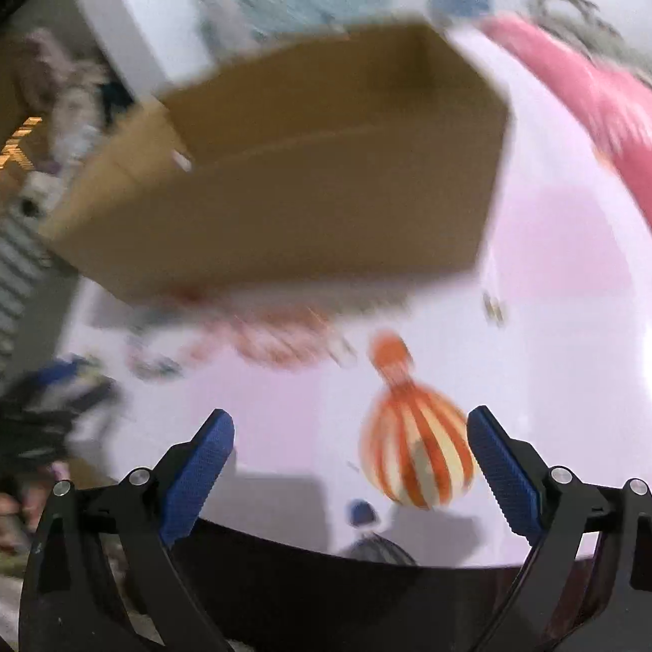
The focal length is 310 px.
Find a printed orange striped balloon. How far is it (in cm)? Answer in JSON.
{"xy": [417, 456], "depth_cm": 12.7}
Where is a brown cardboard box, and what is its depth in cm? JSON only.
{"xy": [338, 155], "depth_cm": 8.4}
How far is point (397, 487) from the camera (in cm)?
12.3
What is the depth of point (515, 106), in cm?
20.6
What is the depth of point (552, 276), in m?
0.14
